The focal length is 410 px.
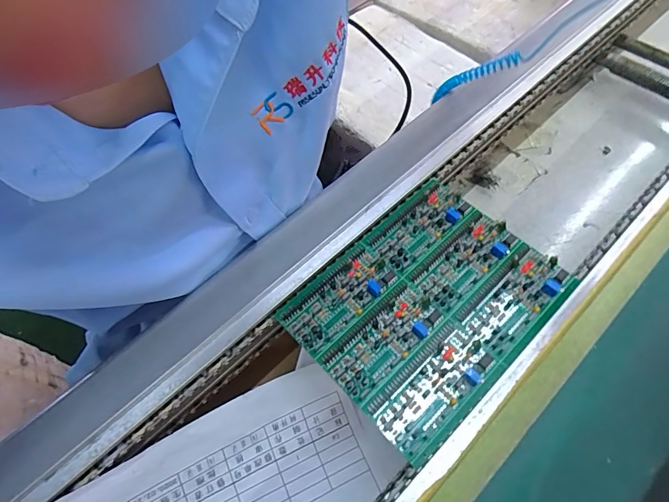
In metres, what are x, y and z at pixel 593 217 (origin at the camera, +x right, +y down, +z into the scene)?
(0.270, -0.035, 0.439)

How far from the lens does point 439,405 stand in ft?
0.81

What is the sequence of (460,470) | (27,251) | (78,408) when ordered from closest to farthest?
1. (27,251)
2. (460,470)
3. (78,408)

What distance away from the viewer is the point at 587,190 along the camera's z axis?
454mm

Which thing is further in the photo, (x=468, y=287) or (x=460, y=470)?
(x=468, y=287)

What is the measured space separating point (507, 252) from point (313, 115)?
6.44 inches

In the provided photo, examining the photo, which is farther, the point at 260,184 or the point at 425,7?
the point at 425,7

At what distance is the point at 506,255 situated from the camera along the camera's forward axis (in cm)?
29.3

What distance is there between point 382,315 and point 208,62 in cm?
18.1

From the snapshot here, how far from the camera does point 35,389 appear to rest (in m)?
0.75

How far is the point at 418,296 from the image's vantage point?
28.3cm

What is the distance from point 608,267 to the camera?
0.28 metres

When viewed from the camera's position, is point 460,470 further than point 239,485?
No

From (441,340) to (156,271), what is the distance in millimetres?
184

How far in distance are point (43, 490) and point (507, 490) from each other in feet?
0.83

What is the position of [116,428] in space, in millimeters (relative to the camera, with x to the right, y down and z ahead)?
(-129, 105, 240)

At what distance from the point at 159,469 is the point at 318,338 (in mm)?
132

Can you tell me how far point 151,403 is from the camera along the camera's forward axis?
24.7cm

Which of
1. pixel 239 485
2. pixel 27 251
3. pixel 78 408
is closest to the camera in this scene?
pixel 27 251

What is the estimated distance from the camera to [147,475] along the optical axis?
0.26 m

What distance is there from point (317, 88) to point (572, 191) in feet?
1.12

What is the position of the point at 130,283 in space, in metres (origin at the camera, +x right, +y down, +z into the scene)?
(-0.119, 0.019, 0.236)

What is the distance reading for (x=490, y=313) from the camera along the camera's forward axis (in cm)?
27.4
